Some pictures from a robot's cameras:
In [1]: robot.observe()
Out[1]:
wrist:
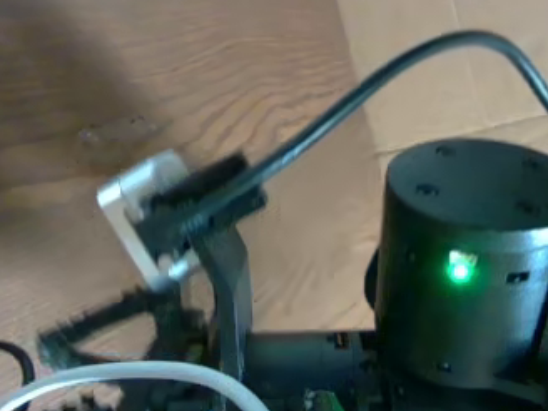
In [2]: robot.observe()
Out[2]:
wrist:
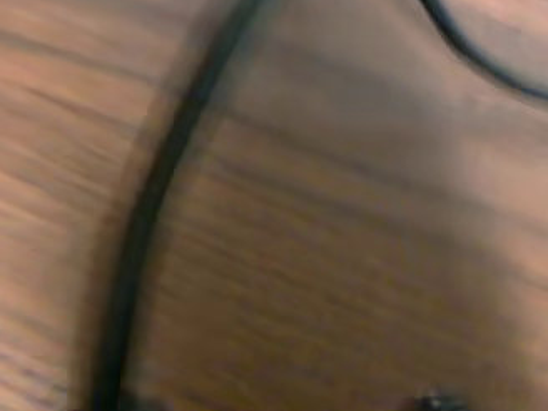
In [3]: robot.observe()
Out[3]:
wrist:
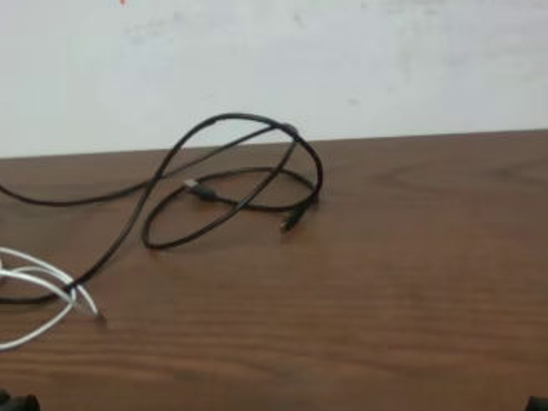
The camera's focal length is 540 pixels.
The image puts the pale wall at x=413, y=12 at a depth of 54.2 centimetres.
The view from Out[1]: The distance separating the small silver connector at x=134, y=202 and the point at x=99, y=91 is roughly 28.7 centimetres.
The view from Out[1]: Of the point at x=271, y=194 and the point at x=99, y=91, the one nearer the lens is the point at x=99, y=91.
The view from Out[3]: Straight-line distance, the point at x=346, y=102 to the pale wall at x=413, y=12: 11.2 centimetres.
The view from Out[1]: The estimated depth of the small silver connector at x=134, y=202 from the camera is 17.3 centimetres.
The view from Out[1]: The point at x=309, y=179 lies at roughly 68.2 centimetres from the camera.
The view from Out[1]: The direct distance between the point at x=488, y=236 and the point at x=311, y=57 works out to 63.8 centimetres.
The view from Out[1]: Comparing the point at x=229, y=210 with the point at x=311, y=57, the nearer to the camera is the point at x=229, y=210.
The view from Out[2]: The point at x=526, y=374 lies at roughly 13.9 centimetres from the camera.
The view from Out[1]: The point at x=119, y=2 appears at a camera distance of 46.6 centimetres.
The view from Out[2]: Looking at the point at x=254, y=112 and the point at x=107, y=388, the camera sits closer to the point at x=107, y=388.
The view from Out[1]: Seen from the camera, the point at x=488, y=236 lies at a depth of 13.5 centimetres.
